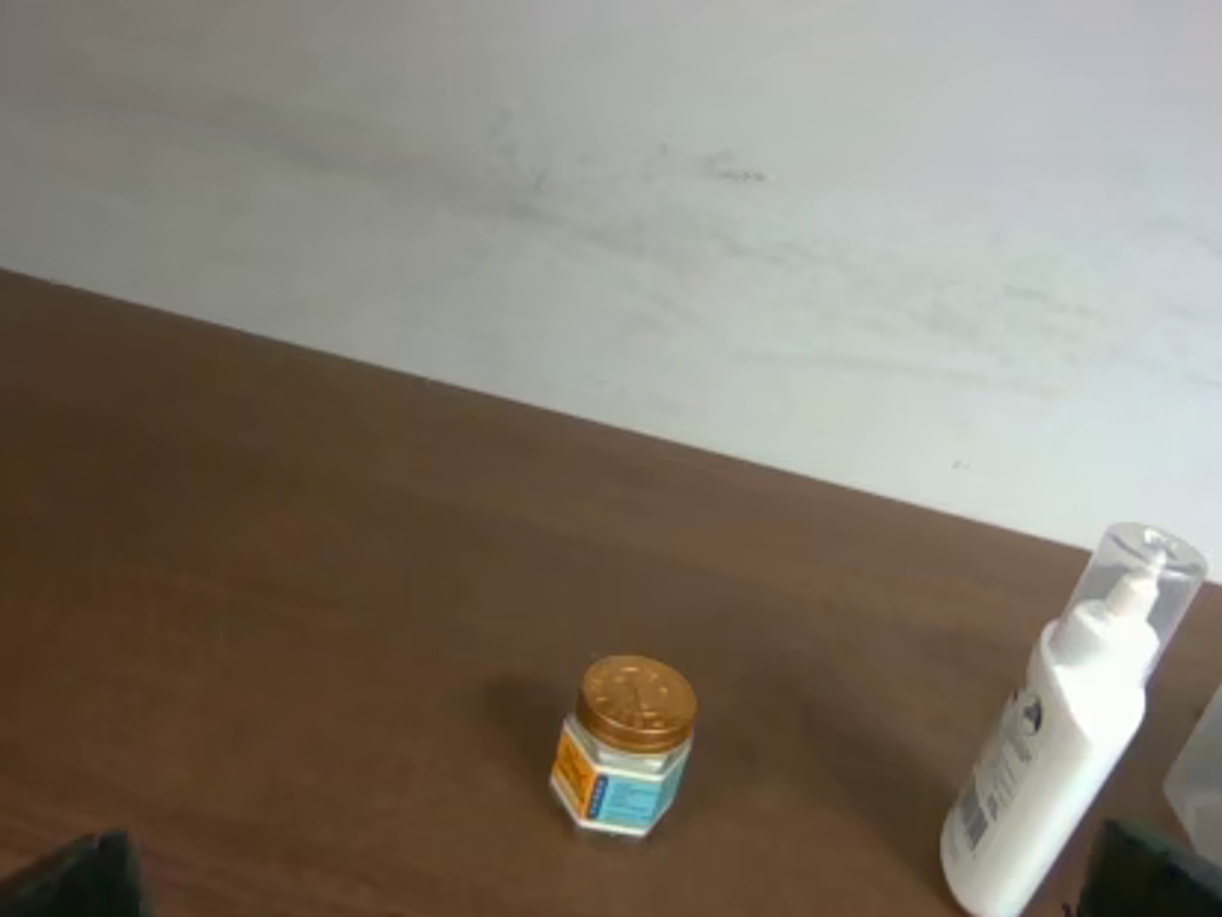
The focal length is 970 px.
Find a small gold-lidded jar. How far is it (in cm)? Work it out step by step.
Pixel: (624, 752)
Endpoints: (600, 829), (648, 661)
Apparent size = √((648 - 600)² + (829 - 661)²) = 175 px
Physical size ≈ 5.7 cm
Depth = focal length × physical size / apparent size = 970 × 5.7 / 175 = 31.6 cm
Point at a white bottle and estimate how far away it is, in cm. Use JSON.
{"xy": [1072, 713], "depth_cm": 28.1}
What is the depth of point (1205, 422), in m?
0.574
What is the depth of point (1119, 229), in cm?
53.4
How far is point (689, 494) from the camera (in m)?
0.568
